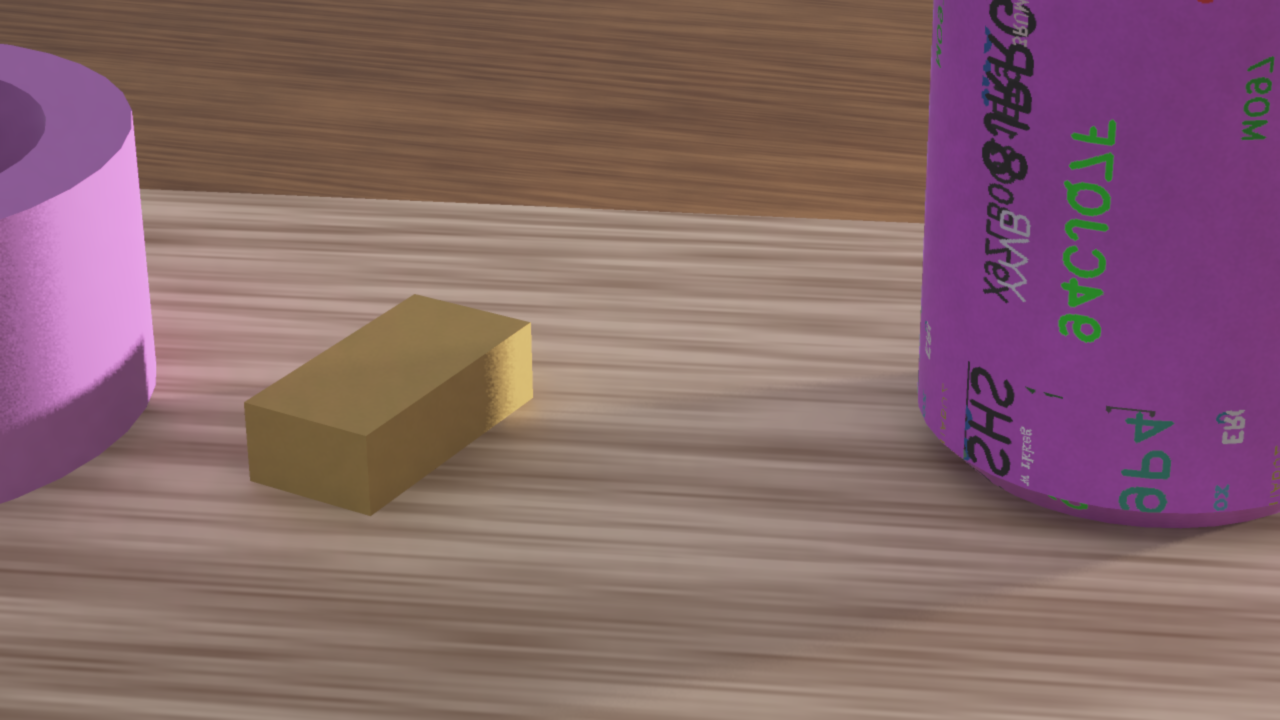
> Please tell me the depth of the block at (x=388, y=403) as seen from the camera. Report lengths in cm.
43 cm
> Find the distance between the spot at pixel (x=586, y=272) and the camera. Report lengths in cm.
52 cm
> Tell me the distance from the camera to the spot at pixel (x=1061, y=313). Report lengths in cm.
41 cm
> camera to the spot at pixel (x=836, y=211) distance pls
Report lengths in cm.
136 cm
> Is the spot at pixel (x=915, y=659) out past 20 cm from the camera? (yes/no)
Yes
